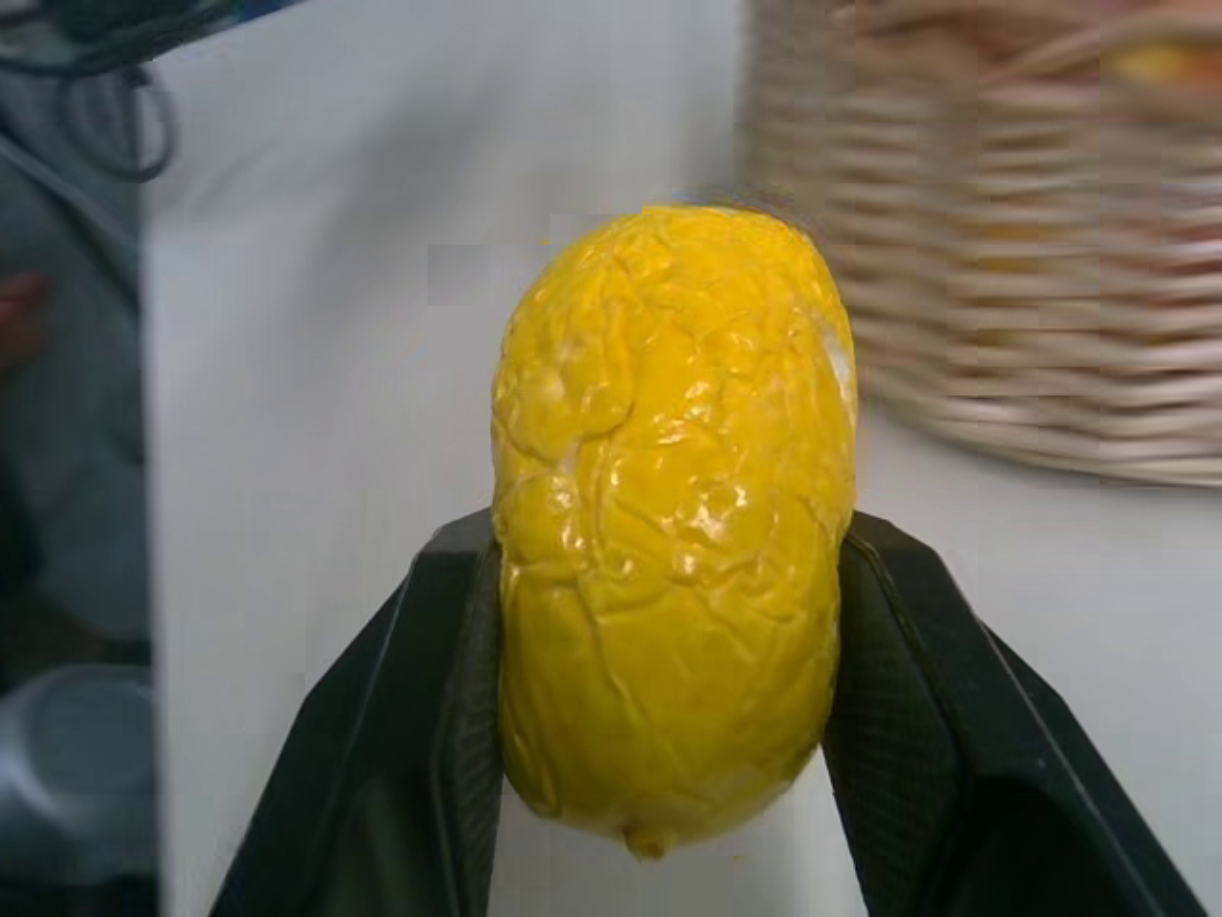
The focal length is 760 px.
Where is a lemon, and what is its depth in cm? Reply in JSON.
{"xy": [669, 524], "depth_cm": 6.5}
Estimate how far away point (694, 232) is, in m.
0.080
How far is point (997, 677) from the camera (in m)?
0.061
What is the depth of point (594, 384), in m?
0.071
